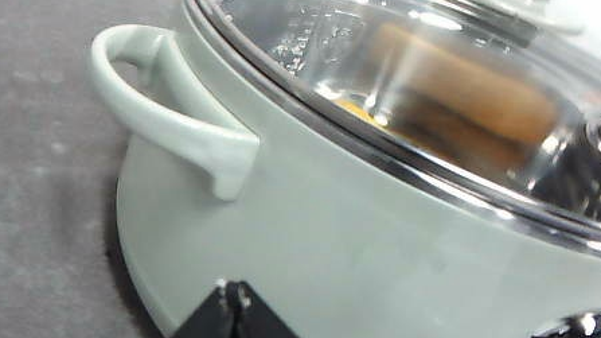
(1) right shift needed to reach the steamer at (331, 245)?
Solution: yes
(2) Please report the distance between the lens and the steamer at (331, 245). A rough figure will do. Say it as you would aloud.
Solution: one hundred eighty-five millimetres
